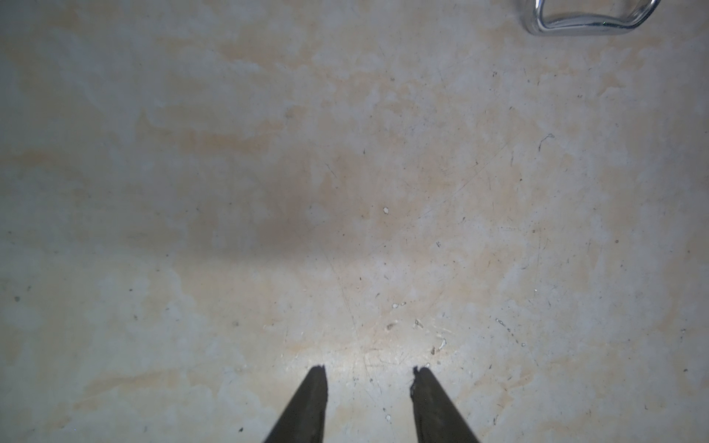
Depth estimate for the bare worktop located at column 346, row 192, please. A rough figure will do. Tell me briefly. Answer: Close to 16 cm.
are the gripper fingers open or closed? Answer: They're open, with a clear gap between the tips.
How far does the camera sit from the spot at column 391, row 220? A rough figure will do. Use a full sentence. Answer: The camera is 17 cm from the spot at column 391, row 220.
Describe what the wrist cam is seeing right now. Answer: The camera looks down on a mottled beige and grey surface with small dark specks and bits of debris scattered over it. A shiny metal loop or frame pokes in at the top right. Two dark gripper fingertips show at the bottom edge.
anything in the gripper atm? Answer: No, nothing held
